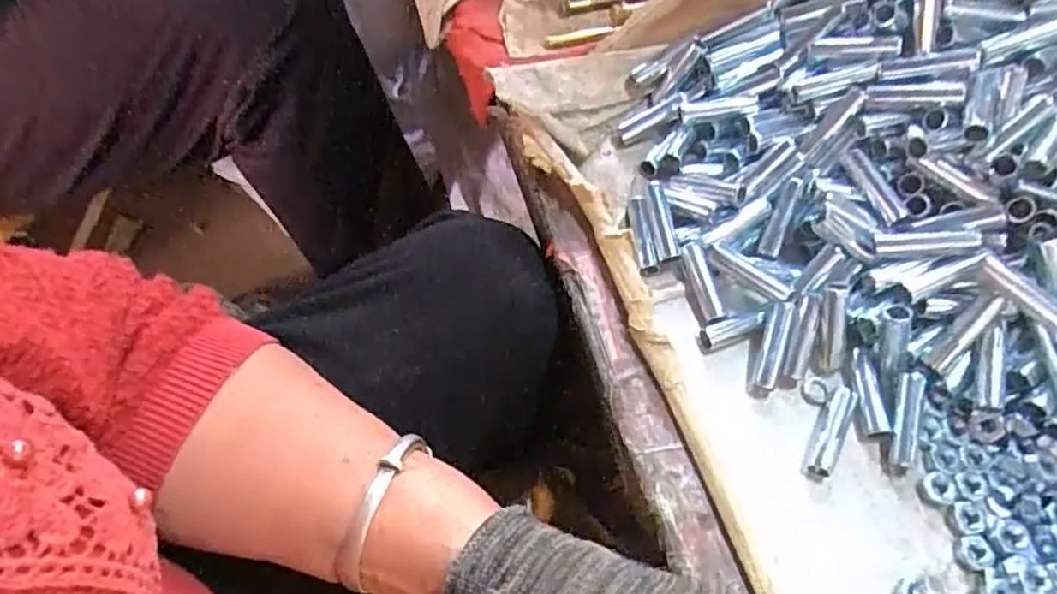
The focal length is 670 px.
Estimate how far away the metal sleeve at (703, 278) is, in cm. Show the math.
Edges: (686, 243), (713, 322)
Actual size ≈ 4.3 cm
Size in the image = √((713 - 686)² + (322 - 243)²) = 83 px
Depth = focal length × actual size / size in the image = 670 × 4.3 / 83 = 34.7 cm
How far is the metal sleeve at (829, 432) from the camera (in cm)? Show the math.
Edges: (847, 387), (813, 477)
Actual size ≈ 4.5 cm
Size in the image = √((847 - 813)² + (477 - 387)²) = 96 px
Depth = focal length × actual size / size in the image = 670 × 4.5 / 96 = 31.4 cm
